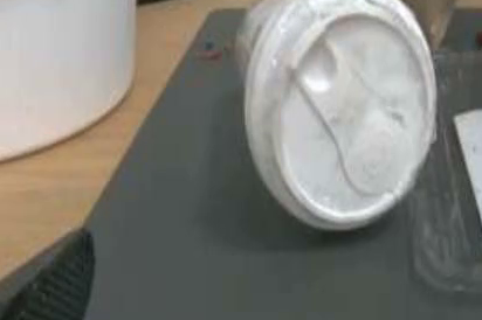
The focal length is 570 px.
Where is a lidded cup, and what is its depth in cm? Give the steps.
Pixel: (336, 102)
Edges: (243, 112), (435, 92)
Apparent size = sqrt((435 - 243)**2 + (112 - 92)**2) = 193 px
Actual size ~ 8.5 cm
Depth = focal length * actual size / apparent size = 570 * 8.5 / 193 = 25.1 cm
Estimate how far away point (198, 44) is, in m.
0.496
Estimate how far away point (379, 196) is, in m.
0.255
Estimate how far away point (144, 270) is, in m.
0.258
